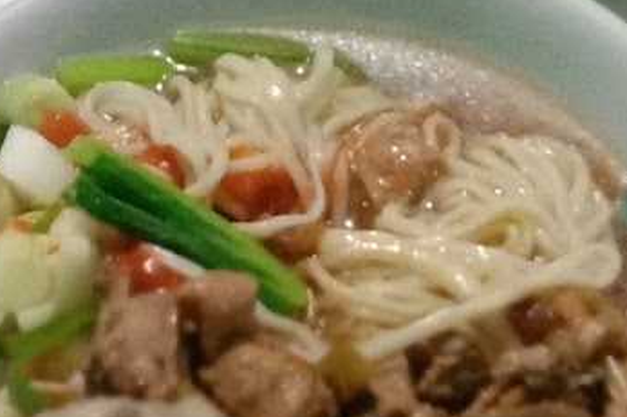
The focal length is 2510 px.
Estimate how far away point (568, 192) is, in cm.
50.1
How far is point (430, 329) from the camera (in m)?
0.476
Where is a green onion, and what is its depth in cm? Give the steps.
Pixel: (177, 224)
Opposite edges: (67, 148), (308, 300)
Span in pixels = √((308 - 67)² + (300 - 148)²) = 285 px
True span ≈ 5.4 cm
Depth = focal length × true span / span in pixels = 2510 × 5.4 / 285 = 47.6 cm
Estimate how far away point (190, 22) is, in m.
0.526
